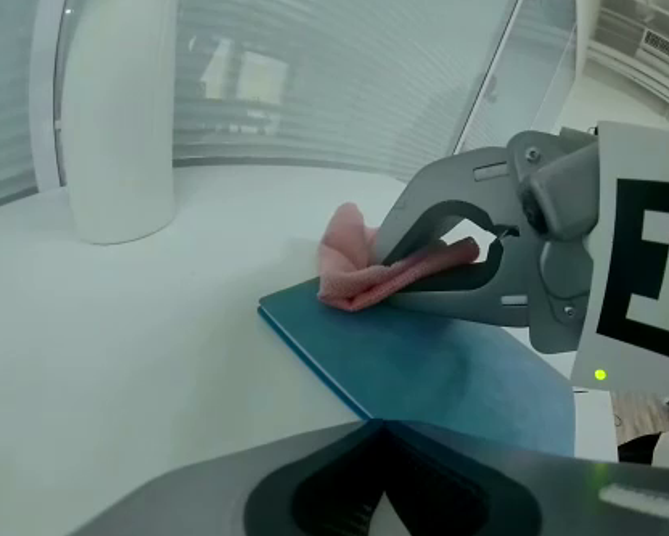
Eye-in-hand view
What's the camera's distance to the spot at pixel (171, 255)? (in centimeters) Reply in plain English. The estimated depth of the spot at pixel (171, 255) from the camera is 17.8 centimeters.
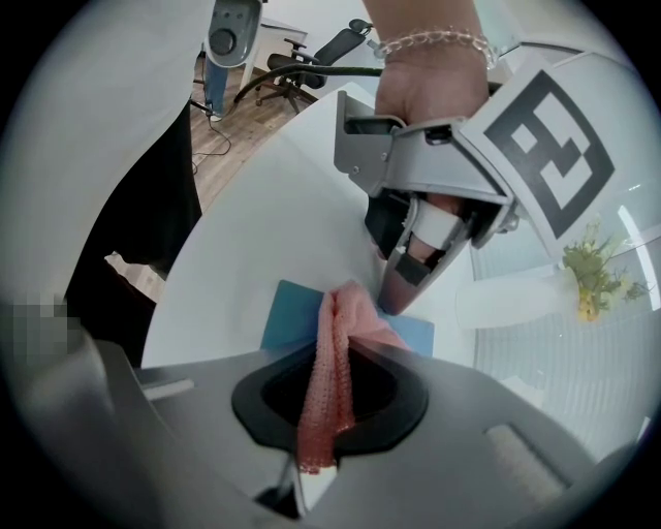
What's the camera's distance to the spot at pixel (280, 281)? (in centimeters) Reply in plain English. The estimated depth of the spot at pixel (280, 281) from the camera is 10.6 centimeters.
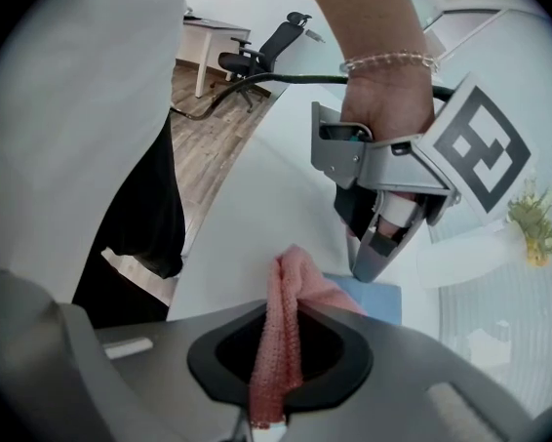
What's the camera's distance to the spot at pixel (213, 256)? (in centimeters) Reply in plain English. The estimated depth of the spot at pixel (213, 256) from the camera is 11.3 centimeters.
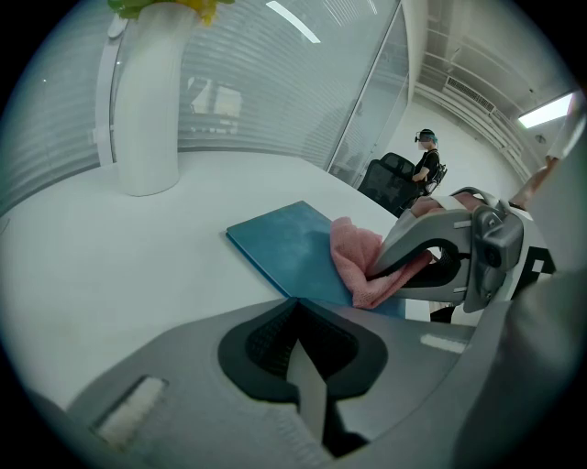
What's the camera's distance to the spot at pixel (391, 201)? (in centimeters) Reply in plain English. The estimated depth of the spot at pixel (391, 201) from the camera is 103.0 centimeters.
